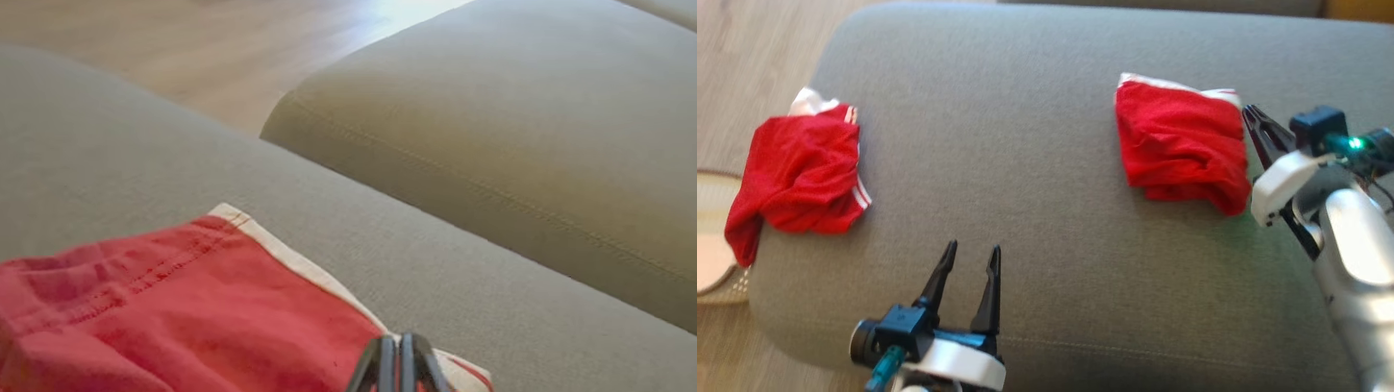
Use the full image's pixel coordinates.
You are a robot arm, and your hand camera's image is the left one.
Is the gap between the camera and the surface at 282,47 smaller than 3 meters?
Yep
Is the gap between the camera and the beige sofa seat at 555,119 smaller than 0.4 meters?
Nope
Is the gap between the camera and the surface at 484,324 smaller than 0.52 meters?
Yep
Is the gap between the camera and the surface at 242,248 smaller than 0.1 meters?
Nope
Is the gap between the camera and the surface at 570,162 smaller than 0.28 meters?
Nope
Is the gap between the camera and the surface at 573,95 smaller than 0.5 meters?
Nope
